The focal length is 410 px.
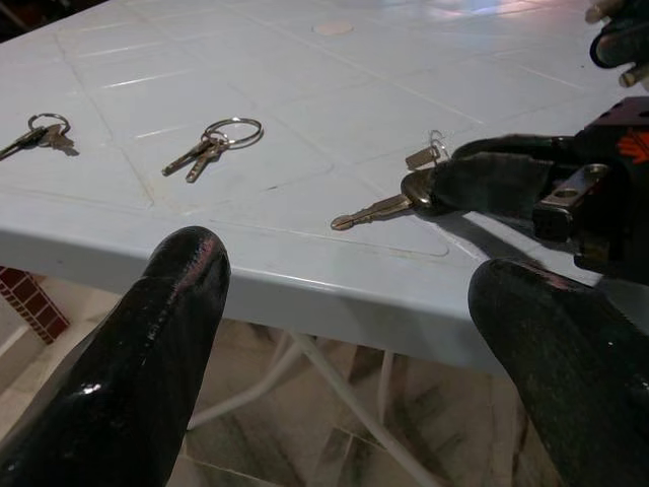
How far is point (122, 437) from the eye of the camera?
2.22 inches

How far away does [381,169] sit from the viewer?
0.850 ft

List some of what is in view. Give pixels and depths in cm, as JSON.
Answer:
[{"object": "key", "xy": [377, 212], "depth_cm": 22.6}]

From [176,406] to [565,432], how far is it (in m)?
0.07

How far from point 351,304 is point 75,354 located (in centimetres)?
14.1

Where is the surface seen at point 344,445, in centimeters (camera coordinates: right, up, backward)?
(3.5, -41.1, -82.9)

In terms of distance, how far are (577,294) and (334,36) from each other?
1.515 ft

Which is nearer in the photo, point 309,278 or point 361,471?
point 309,278

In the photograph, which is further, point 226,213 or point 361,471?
point 361,471

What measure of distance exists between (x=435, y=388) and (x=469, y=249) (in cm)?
77.7

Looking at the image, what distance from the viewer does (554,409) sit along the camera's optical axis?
2.83 inches

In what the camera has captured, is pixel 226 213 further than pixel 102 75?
No

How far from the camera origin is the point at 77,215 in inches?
9.59

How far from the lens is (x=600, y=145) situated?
14.5cm

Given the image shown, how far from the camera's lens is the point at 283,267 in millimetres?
203

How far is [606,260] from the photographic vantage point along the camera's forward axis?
0.15 m

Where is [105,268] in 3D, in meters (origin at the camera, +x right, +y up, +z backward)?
(-0.125, -0.015, -0.233)

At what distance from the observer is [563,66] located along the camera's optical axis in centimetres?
37.3
